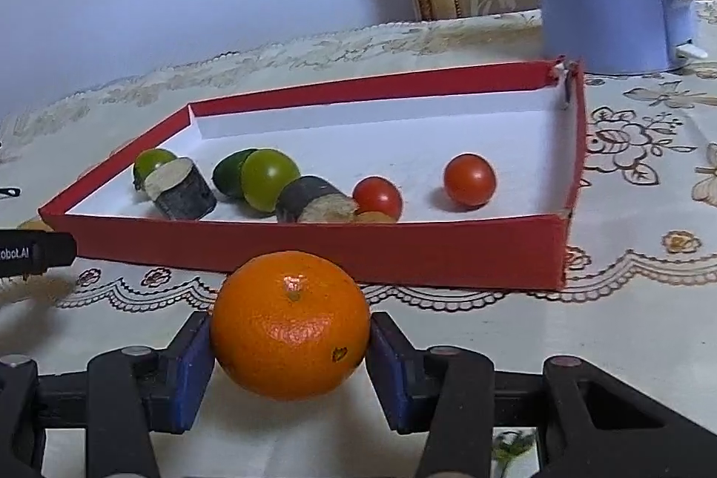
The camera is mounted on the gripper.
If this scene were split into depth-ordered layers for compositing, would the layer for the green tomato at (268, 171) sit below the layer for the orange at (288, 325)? Yes
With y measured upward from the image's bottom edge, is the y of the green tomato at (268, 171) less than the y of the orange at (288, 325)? No
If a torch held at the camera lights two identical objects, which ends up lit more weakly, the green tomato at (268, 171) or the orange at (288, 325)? The green tomato
